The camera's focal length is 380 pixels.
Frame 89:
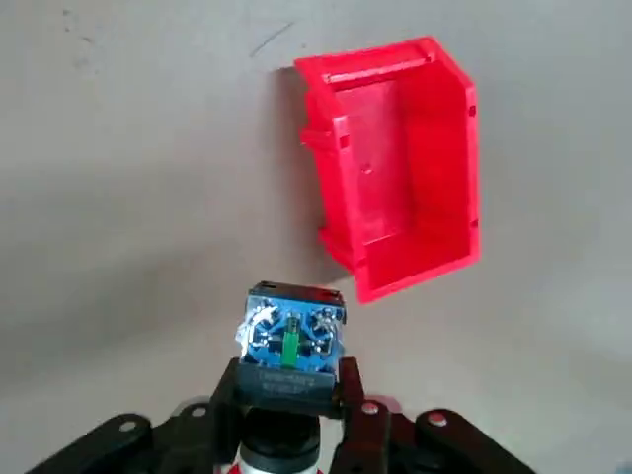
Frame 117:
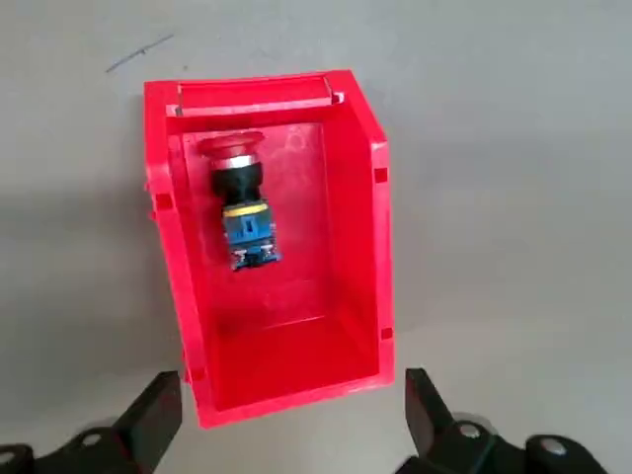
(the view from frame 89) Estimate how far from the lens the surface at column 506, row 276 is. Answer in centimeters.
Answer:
44.1 cm
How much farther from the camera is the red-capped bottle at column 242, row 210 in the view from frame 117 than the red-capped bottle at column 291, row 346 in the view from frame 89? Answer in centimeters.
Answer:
9.4 cm
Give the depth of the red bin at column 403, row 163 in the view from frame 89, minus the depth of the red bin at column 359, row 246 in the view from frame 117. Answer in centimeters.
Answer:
13.0 cm
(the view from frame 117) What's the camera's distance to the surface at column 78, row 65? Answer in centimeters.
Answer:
20.9 cm
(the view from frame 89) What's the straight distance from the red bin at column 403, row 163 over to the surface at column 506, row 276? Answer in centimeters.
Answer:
20.4 cm
